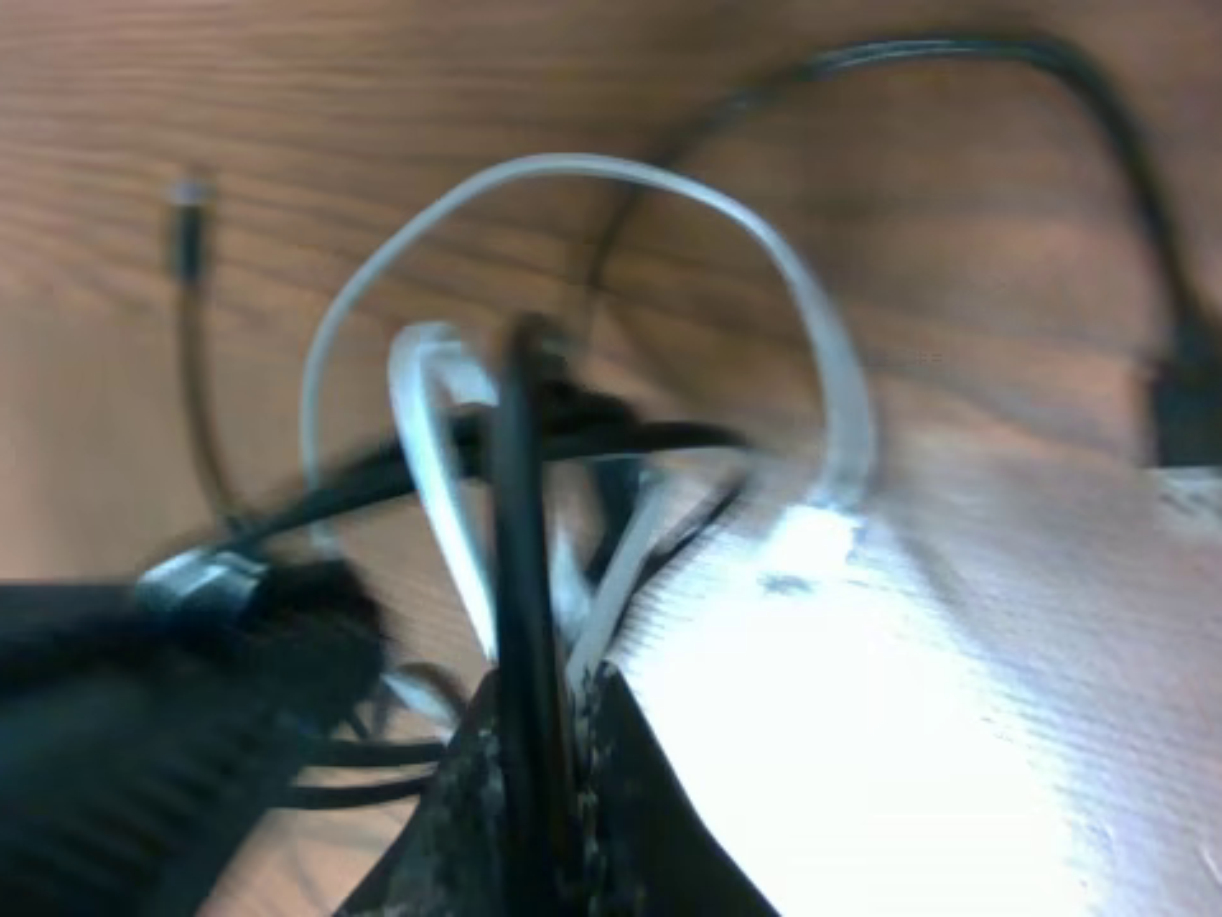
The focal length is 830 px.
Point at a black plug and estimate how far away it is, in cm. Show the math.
Location: (1195, 383)
Endpoints: (1194, 317), (1200, 535)
Span in the image = sqrt((1200 - 1194)^2 + (535 - 317)^2) = 218 px
Physical span: about 4.5 cm
Depth = focal length * physical span / span in the image = 830 * 4.5 / 218 = 17.1 cm
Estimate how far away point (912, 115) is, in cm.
18.7
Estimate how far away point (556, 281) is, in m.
0.245
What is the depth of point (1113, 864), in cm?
18.4
